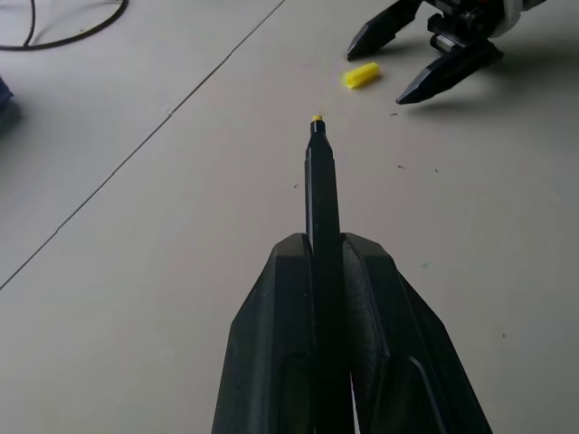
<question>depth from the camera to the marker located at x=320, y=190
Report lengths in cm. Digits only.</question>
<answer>9.8</answer>
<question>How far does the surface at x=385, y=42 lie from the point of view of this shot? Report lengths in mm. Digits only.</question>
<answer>305</answer>
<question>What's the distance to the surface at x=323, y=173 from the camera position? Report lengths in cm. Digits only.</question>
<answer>10.2</answer>
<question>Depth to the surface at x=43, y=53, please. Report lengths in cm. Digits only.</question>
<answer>34.1</answer>
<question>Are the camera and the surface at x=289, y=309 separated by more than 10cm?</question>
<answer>No.</answer>
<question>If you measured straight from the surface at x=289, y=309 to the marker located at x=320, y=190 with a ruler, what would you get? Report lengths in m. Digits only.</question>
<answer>0.043</answer>
